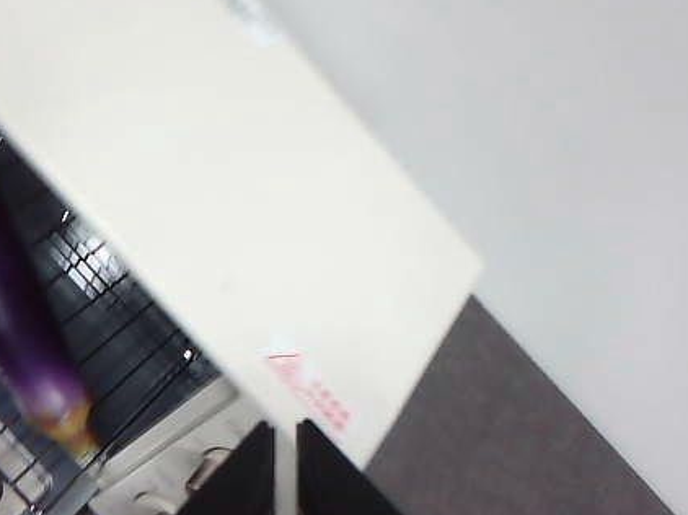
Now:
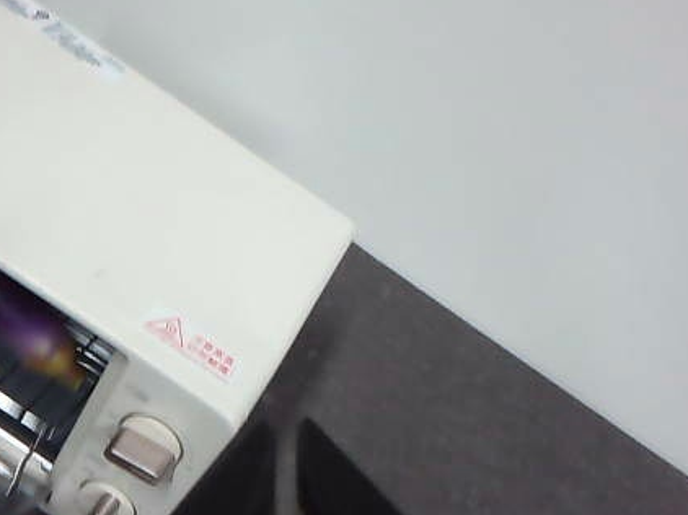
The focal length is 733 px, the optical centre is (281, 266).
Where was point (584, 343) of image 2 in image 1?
[648, 405]
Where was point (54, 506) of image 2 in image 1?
[101, 503]
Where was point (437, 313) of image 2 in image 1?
[500, 341]
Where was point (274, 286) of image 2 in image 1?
[396, 326]
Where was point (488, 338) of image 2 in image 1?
[546, 376]
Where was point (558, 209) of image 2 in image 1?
[664, 266]
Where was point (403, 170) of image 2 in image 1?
[506, 186]
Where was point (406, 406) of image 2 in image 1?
[457, 439]
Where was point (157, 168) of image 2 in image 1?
[289, 164]
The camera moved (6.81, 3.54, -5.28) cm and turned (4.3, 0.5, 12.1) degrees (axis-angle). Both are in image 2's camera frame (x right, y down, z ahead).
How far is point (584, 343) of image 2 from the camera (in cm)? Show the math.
Same point in image 1: (648, 405)
Lens distortion: small
Corrected for the turn = (648, 405) rotated by (-4.3, -0.5, -12.1) degrees = (672, 381)
Disparity in x = 672 - 584 = 88 px
Pixels from centre = 672 - 281 = 391 px
Depth = (focal length · move right - pixels from centre · move ahead) / disparity = (733 · 6.81 - 391 · (-5.28)) / 88 = (4991.73 - (-2064.48)) / 88 = 7056.21 / 88 = 80.2 cm
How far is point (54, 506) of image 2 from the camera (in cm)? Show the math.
Same point in image 1: (101, 503)
Lens distortion: small
Corrected for the turn = (101, 503) rotated by (-4.3, -0.5, -12.1) degrees = (150, 600)
Disparity in x = 150 - 54 = 96 px
Pixels from centre = 150 - 281 = -131 px
Depth = (focal length · move right - pixels from centre · move ahead) / disparity = (733 · 6.81 - (-131) · (-5.28)) / 96 = (4991.73 - 691.68) / 96 = 4300.05 / 96 = 44.8 cm
